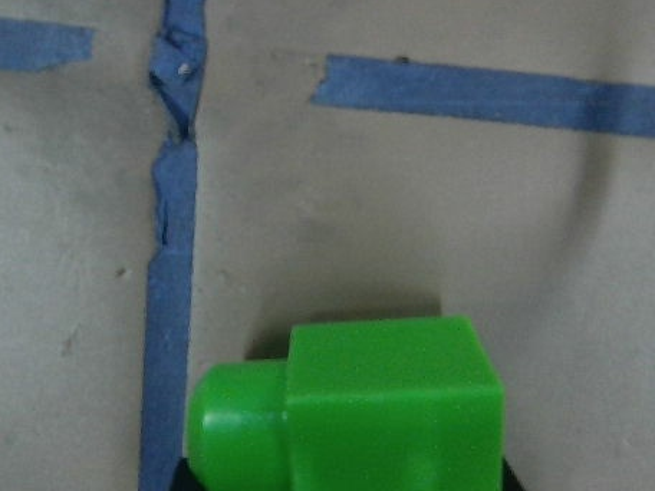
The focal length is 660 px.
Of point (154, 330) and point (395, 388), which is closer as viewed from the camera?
point (395, 388)

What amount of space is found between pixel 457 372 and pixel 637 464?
0.236 feet

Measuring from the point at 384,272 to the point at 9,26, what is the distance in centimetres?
9.3

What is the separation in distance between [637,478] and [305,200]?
0.348 feet

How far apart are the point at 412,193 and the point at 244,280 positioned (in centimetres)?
4.1

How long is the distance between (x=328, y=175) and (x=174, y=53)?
0.131ft

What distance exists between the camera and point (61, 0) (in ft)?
0.423

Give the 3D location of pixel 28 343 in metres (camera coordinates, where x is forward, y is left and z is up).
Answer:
(0.151, 0.069, -0.023)

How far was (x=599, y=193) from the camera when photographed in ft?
0.469

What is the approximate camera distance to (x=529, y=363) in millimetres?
154

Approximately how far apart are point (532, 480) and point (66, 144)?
0.133 metres

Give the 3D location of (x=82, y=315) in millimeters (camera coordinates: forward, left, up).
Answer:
(149, 56, -16)

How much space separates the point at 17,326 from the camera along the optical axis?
149mm

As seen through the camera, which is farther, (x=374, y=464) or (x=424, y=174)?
(x=424, y=174)

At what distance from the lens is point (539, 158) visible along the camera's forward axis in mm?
140

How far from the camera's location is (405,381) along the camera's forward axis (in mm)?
120

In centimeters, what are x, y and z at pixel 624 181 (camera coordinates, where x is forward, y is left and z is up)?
(14.2, -6.2, 1.3)

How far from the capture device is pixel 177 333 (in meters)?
0.150

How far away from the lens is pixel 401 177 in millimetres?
141

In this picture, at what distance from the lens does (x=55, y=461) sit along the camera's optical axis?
16.0 cm

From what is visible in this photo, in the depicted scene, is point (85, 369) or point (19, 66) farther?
point (85, 369)
